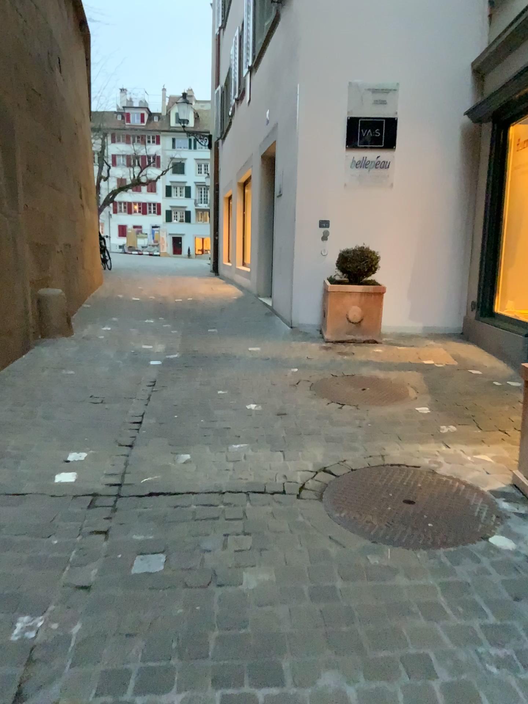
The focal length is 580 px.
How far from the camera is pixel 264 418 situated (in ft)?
11.5

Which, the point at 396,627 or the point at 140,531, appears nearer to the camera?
the point at 396,627

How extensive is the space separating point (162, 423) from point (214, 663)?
6.18 ft

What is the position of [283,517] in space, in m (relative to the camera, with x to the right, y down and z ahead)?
(0.08, 0.71, 2.38)

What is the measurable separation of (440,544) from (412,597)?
1.16ft

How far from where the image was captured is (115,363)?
4.68 meters

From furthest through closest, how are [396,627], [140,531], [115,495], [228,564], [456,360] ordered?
[456,360] → [115,495] → [140,531] → [228,564] → [396,627]

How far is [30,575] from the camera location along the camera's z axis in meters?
1.99

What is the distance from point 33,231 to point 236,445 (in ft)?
9.68

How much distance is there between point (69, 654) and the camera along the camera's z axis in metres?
1.64

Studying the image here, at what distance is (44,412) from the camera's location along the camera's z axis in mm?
3527

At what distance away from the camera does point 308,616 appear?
5.84 feet

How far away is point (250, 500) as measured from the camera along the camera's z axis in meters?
2.53

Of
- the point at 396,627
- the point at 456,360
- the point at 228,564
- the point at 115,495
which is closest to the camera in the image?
the point at 396,627

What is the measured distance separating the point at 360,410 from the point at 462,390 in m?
0.84

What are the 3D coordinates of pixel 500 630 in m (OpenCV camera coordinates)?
(0.70, 0.84, 1.72)

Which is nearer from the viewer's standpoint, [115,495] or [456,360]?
[115,495]

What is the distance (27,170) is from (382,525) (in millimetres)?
4036

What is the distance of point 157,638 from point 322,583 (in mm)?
565

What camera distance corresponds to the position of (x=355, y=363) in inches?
187

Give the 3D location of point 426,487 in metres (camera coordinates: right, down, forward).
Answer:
(0.74, 0.65, 2.64)

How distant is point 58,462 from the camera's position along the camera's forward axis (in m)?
2.86
